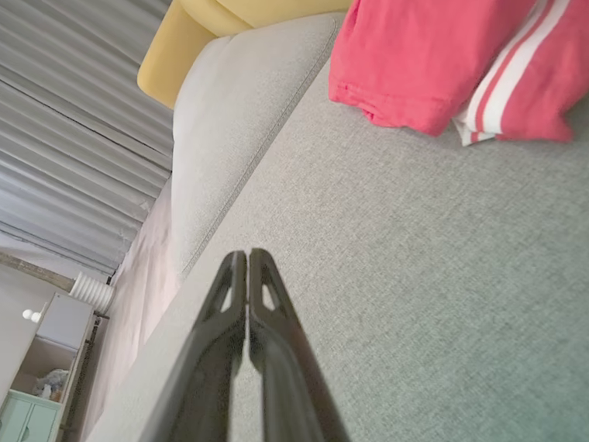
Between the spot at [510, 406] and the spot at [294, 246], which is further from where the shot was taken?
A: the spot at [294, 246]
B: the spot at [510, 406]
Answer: A: the spot at [294, 246]
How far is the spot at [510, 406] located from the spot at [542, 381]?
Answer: 1.3cm
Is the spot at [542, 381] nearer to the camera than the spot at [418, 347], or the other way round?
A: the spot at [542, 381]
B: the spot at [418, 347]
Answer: A: the spot at [542, 381]
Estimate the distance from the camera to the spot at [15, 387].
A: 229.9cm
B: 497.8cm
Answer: A: 229.9cm
